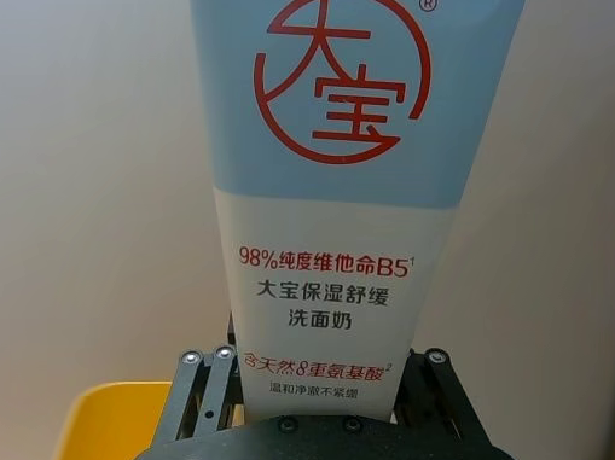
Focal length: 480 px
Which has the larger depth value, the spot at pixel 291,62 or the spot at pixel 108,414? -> The spot at pixel 108,414.
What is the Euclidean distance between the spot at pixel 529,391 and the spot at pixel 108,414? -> ~42.4 cm.
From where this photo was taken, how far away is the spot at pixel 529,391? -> ~51.8 cm.
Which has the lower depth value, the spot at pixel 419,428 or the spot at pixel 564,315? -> The spot at pixel 419,428.
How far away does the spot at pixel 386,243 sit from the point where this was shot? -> ~10.3 cm.
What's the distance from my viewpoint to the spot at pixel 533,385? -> ~51.9 cm.
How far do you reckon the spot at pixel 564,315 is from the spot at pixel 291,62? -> ~53.0 cm.
